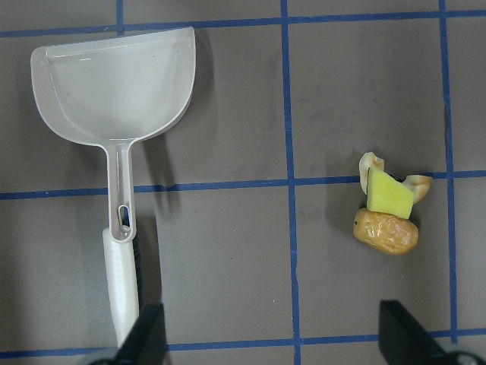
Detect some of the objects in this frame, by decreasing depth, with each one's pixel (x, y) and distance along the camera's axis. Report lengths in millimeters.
1. white plastic dustpan: [112, 95]; 515 mm
2. brown potato: [388, 233]; 473 mm
3. yellow sponge piece: [385, 195]; 471 mm

